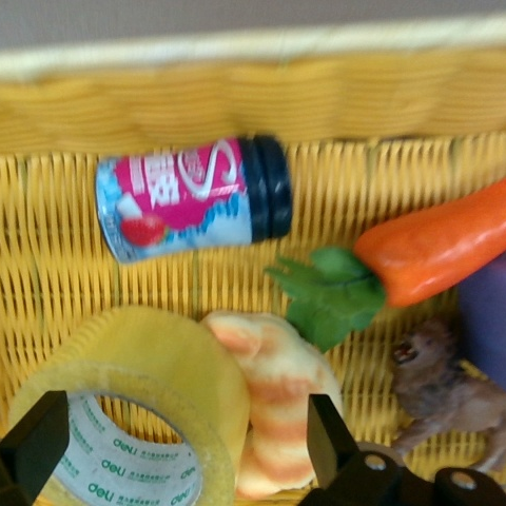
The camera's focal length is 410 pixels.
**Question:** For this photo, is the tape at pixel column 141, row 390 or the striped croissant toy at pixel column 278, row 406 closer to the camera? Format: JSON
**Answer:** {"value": "tape"}

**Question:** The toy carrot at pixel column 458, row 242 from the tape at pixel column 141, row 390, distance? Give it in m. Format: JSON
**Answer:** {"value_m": 0.151}

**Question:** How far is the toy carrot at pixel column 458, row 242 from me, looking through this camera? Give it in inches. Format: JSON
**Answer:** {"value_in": 7.0}

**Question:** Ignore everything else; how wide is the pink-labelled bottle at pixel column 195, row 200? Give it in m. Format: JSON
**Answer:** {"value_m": 0.041}

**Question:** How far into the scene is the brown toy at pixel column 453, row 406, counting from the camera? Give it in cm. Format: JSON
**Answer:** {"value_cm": 20.9}

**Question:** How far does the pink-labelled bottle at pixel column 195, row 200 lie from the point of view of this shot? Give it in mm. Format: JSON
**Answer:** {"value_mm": 164}

